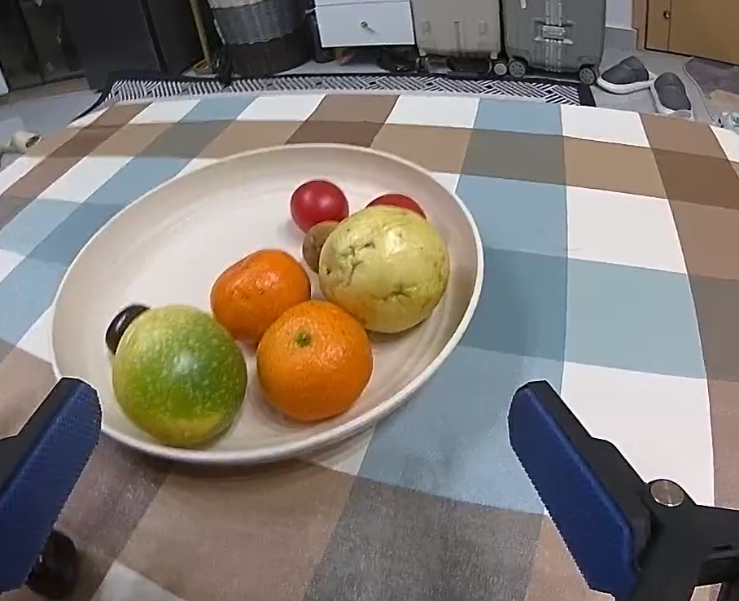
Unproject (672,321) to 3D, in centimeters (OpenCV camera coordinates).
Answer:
(13.6, 1.3, 19.4)

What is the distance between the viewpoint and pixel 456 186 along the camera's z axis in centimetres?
28.3

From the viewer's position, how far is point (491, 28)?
4.640 ft

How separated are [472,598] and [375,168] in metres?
0.210

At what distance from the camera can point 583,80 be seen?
140.2 centimetres

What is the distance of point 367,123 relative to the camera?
13.89 inches

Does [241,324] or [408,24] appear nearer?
[241,324]

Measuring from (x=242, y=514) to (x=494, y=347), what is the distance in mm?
115

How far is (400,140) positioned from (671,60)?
190.7cm

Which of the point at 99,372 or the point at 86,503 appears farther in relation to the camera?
the point at 99,372

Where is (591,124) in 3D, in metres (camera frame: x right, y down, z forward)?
(0.165, -0.122, 0.322)

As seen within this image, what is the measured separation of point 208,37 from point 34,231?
6.220 feet

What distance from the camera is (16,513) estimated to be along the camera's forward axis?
0.064 metres

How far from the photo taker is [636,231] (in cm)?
23.8

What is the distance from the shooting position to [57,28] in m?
1.827

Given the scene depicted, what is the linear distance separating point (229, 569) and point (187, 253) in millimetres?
170

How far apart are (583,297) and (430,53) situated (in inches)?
61.67

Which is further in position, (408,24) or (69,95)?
(69,95)

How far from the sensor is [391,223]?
178mm

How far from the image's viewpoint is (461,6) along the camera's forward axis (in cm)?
138.9

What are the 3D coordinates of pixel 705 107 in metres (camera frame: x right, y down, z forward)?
(1.102, -0.569, 1.248)

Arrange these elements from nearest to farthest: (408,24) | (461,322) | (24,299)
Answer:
(461,322)
(24,299)
(408,24)

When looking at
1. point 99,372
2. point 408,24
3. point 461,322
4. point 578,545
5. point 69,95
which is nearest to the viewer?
point 578,545
